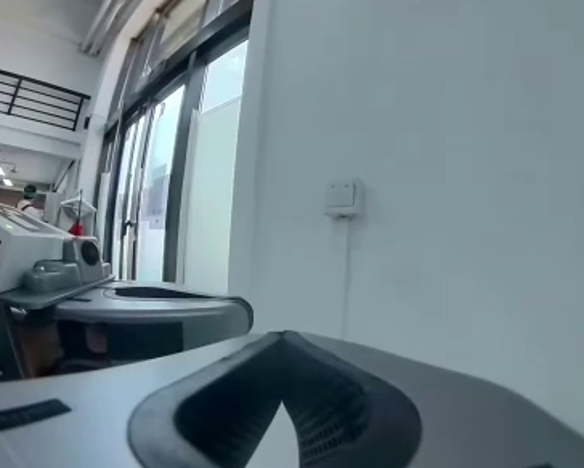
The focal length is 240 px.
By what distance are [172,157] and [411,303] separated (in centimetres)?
175.3

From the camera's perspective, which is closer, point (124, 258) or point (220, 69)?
point (220, 69)

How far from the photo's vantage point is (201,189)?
151.5cm

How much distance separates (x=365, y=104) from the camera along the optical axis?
0.551 m

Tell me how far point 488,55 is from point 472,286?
513 millimetres

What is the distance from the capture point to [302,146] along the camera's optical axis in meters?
0.654

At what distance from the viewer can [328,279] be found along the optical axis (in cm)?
59.7

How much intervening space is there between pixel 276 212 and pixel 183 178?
118.4 cm

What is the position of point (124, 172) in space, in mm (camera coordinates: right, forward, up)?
(-1934, 2396, 678)

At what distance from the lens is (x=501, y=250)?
38.7 cm

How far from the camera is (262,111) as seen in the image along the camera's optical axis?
74.1 centimetres

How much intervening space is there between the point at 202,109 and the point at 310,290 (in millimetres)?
1607

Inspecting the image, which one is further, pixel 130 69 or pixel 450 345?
pixel 130 69

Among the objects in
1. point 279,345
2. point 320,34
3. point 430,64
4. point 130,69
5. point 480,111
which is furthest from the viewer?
point 130,69

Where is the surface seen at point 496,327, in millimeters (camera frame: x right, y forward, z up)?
(397, 384, -192)

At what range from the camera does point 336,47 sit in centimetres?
59.7

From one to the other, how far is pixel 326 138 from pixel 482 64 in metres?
0.424

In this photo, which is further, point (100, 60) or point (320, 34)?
point (100, 60)

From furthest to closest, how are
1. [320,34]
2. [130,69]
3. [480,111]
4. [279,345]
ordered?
[130,69], [320,34], [480,111], [279,345]

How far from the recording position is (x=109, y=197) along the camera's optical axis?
2.512 meters

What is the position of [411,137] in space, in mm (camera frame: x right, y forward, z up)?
(272, 489, 215)

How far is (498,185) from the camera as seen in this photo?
39.1 centimetres

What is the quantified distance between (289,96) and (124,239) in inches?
85.67
